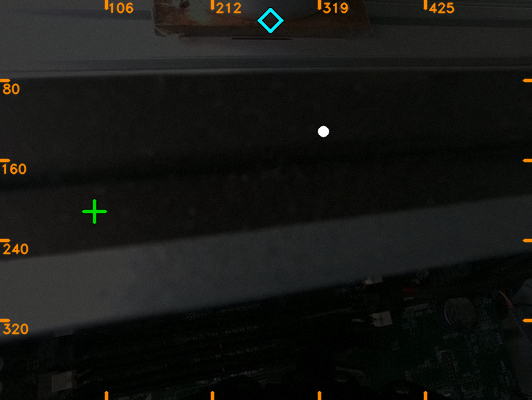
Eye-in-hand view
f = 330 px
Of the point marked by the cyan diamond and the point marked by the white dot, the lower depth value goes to the point marked by the white dot.
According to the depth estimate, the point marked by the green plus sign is 23 mm from the camera.
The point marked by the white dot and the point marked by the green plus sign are 19 mm apart.
